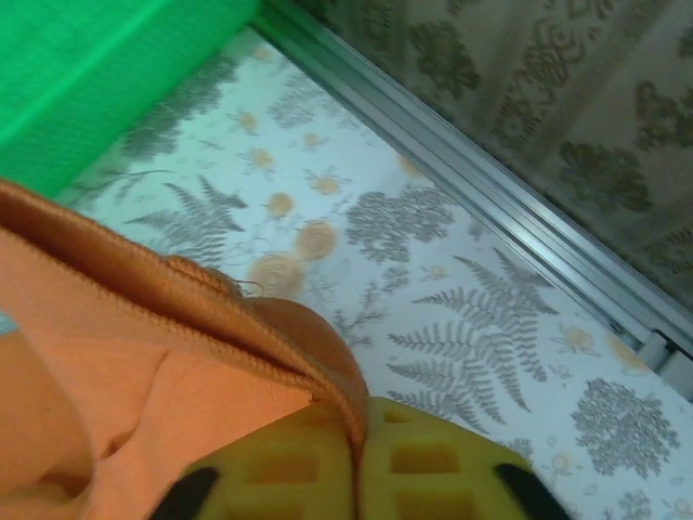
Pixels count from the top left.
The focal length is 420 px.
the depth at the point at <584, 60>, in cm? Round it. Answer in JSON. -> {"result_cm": 21}
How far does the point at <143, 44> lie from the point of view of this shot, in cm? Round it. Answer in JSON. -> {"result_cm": 27}
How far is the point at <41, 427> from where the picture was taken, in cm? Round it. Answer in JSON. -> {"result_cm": 29}
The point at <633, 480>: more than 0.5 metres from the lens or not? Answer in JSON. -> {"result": false}
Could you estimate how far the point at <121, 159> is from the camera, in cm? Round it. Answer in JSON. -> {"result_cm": 34}
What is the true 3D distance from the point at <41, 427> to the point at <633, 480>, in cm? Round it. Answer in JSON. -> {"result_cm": 39}
